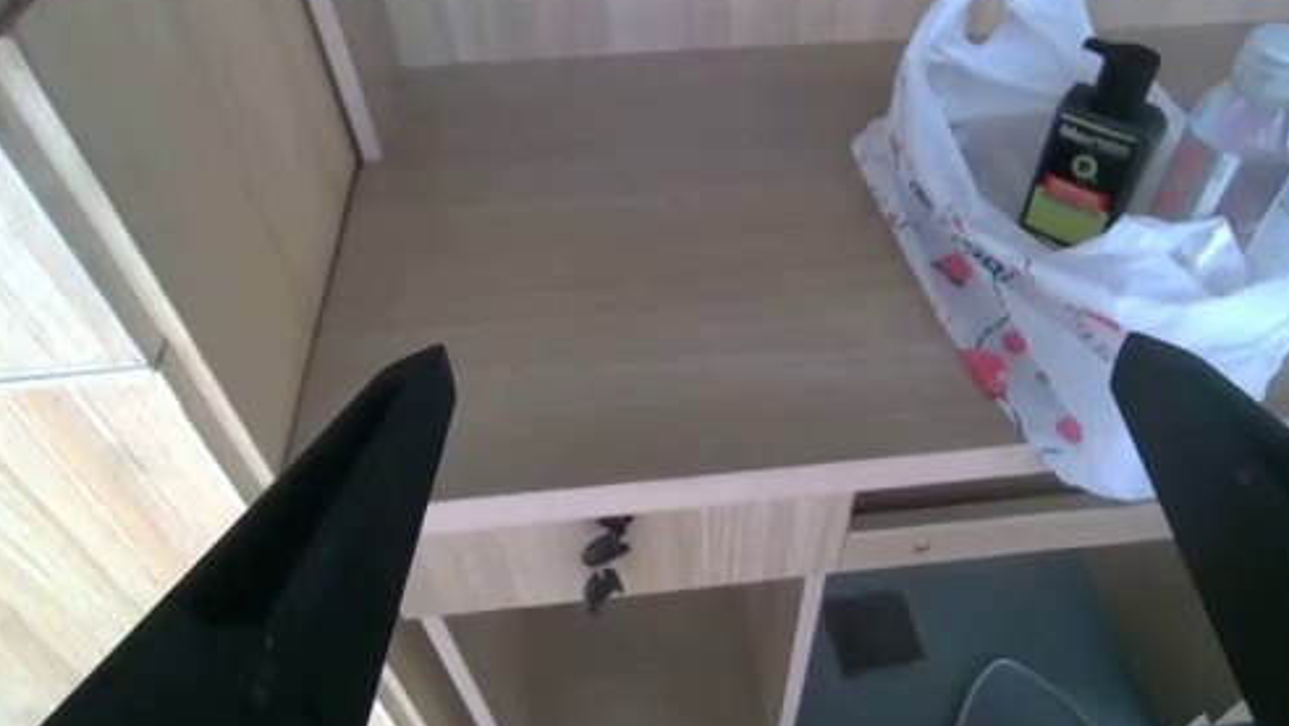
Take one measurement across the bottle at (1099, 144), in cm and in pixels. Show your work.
Physical size ~ 6.2 cm
Opposite edges: (1051, 124), (1145, 164)
Size in pixels = sqrt((1145 - 1051)**2 + (164 - 124)**2) = 102 px
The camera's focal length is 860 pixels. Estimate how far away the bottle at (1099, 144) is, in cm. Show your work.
Depth = focal length * physical size / size in pixels = 860 * 6.2 / 102 = 52.3 cm
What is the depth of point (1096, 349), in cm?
43.8
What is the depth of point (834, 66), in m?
0.745
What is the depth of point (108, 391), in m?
0.373
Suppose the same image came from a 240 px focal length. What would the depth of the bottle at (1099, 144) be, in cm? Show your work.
Depth = focal length * physical size / size in pixels = 240 * 6.2 / 102 = 14.6 cm
